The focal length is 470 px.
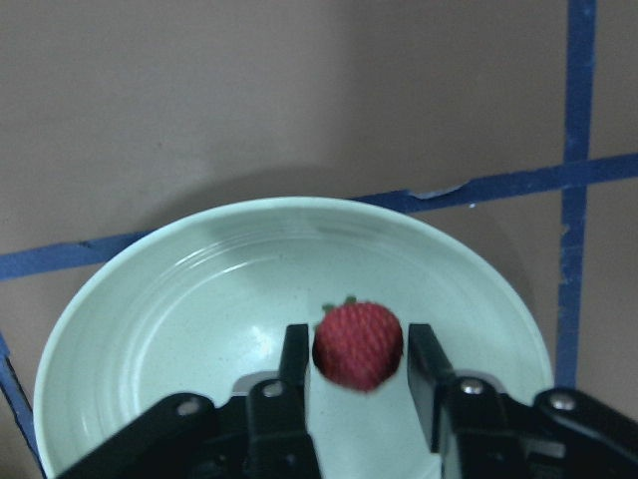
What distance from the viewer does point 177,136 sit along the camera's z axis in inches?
6.42

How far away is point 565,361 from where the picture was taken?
206 millimetres

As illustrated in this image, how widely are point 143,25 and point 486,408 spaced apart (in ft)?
0.49

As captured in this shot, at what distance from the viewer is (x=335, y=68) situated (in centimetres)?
15.9

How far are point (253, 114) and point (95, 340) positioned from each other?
3.98 inches

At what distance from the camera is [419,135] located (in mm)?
168

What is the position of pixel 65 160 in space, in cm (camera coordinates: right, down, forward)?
(-9.2, -2.7, 16.4)

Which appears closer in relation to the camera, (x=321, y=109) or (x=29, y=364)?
(x=321, y=109)

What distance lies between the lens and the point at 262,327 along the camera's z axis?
0.609 ft

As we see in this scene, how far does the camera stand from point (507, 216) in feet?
0.59

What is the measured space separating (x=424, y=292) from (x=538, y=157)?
0.217 ft

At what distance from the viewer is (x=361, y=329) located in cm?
14.1

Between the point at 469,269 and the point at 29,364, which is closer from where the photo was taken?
the point at 469,269

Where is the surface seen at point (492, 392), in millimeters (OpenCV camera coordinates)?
(36, 34, 102)

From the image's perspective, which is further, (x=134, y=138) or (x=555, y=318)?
(x=555, y=318)

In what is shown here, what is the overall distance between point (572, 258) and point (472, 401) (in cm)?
11.6

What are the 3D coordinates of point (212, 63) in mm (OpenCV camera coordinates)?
(-38, -58, 156)

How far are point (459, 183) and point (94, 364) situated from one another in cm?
15.4

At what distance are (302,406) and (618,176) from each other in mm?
151

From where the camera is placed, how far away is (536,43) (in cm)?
15.9

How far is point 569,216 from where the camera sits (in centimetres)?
18.2
